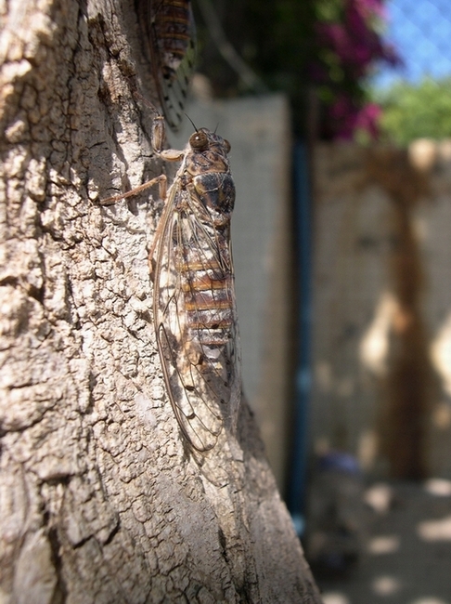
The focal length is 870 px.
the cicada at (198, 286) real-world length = 4.3 centimeters.
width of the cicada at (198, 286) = 1.1 centimeters.
